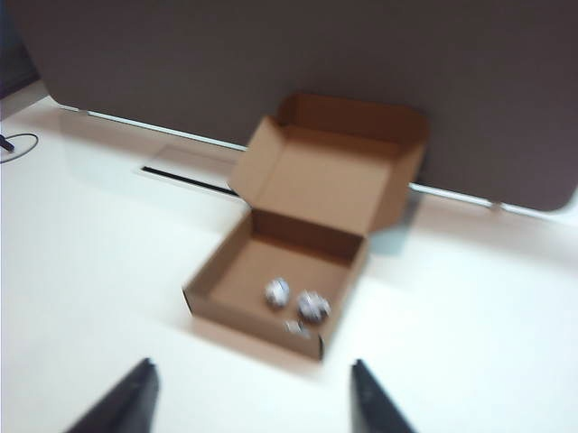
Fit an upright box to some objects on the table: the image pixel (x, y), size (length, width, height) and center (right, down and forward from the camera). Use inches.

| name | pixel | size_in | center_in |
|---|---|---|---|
| brown cardboard box | [316, 178] | [14.7, 10.8, 6.4] | [1.0, -0.3, 24.4] |

